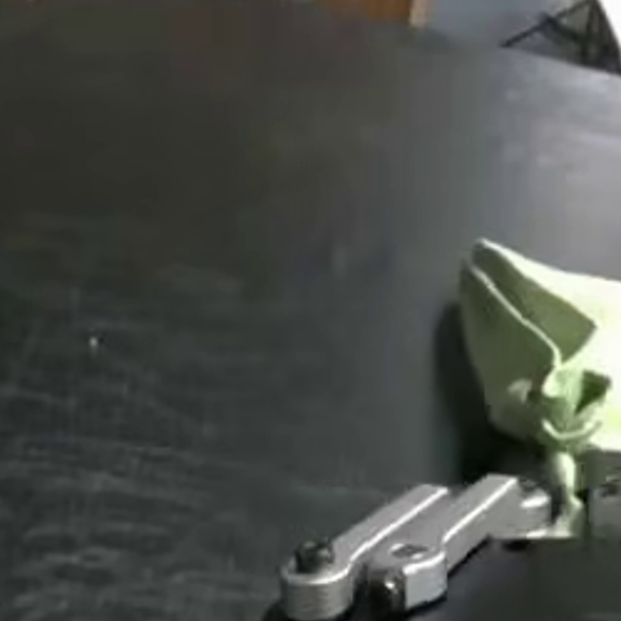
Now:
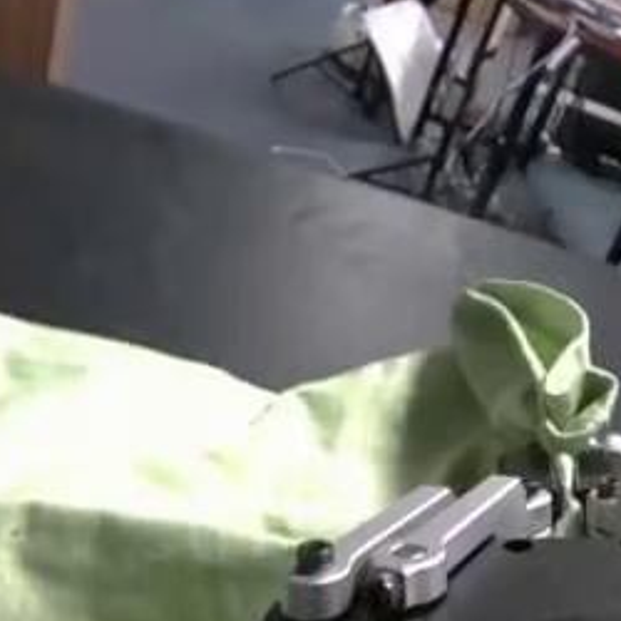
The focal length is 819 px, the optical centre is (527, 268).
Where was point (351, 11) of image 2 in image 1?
out of view
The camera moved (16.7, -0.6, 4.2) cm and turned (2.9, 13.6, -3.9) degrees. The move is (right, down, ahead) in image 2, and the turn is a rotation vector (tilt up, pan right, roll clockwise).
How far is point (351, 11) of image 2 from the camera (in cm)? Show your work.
Same point in image 1: out of view, so can't triangulate
Depth ≈ 389.0 cm
